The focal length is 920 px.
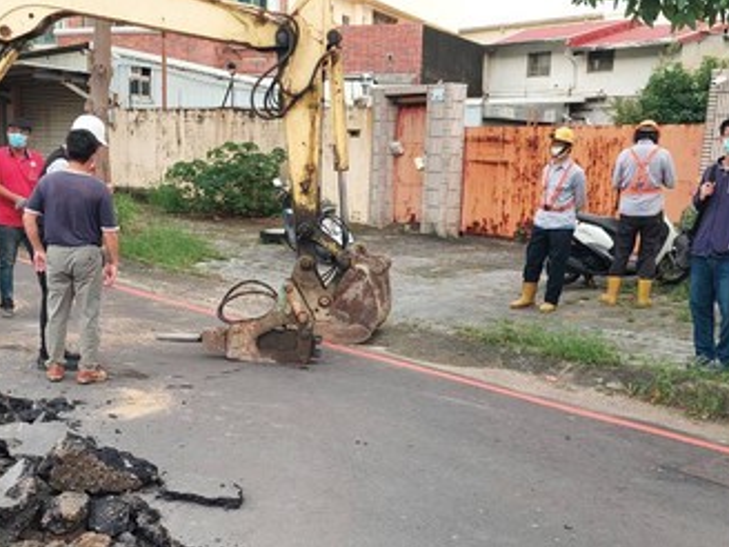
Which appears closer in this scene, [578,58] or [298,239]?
[298,239]

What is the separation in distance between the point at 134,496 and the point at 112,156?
18.1 m

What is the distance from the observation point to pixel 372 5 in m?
39.9

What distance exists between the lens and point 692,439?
6.28 metres

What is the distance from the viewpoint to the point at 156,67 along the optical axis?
83.2ft

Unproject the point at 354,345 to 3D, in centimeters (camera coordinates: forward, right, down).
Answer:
(853, -9, 67)

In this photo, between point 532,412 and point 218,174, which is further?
point 218,174

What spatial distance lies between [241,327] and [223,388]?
1032mm

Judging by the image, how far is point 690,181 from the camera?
12895mm

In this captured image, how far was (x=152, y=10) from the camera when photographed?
7202 millimetres

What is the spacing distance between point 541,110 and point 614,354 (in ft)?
73.6

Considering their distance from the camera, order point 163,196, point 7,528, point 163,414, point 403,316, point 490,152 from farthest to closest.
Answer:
point 163,196
point 490,152
point 403,316
point 163,414
point 7,528

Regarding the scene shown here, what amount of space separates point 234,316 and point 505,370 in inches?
129

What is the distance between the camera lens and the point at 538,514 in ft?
15.6

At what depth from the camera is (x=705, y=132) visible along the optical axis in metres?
12.3

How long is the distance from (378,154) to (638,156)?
7.95 m

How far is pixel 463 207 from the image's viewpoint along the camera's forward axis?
1619 cm

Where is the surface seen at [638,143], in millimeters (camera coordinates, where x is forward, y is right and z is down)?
(9606, 2816, -1323)

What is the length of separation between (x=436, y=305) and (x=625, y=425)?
396cm

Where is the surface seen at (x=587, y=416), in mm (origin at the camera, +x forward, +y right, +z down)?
(6716, 1637, 1053)

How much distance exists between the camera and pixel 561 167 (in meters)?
9.41

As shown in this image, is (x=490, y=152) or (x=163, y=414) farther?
(x=490, y=152)

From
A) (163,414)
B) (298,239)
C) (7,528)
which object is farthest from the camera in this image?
(298,239)
